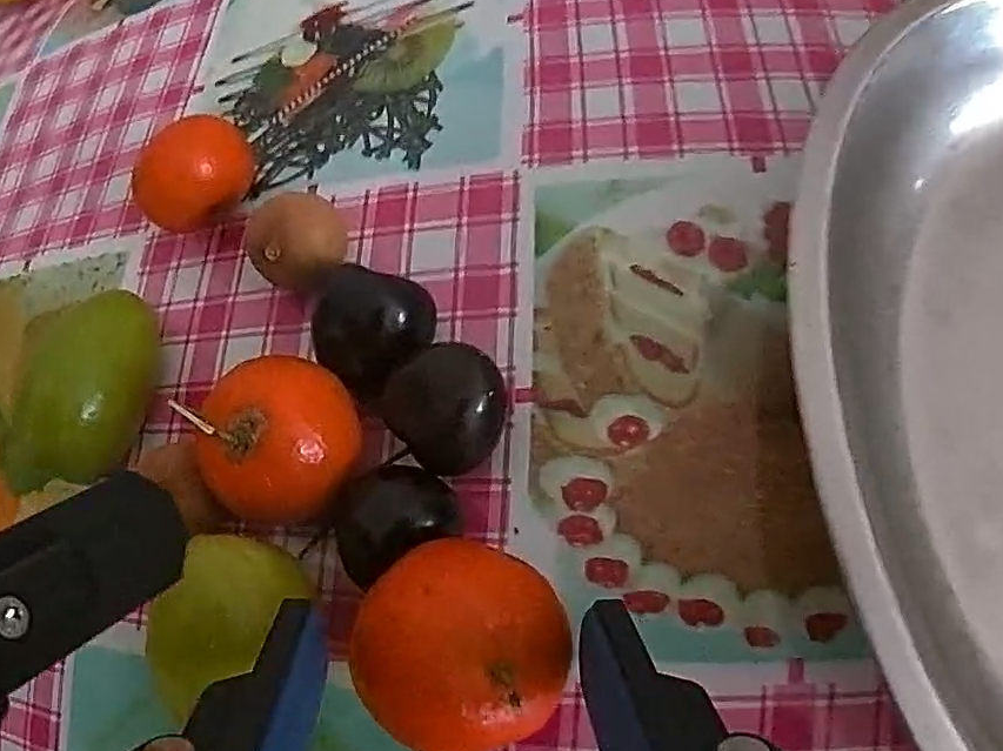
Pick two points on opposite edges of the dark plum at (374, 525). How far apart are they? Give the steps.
Real size ≈ 2.6 cm
Endpoints: (337, 548), (445, 483)
Size in pixels = √((445 - 337)² + (548 - 483)²) = 126 px
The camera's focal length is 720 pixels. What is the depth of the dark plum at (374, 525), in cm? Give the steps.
Distance from the camera = focal length × real size / size in pixels = 720 × 2.6 / 126 = 14.9 cm
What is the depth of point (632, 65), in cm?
17.9
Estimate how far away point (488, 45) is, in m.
0.20
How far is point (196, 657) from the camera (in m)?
0.13
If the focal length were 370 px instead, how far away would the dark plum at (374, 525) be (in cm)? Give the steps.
Distance from the camera = focal length × real size / size in pixels = 370 × 2.6 / 126 = 7.6 cm
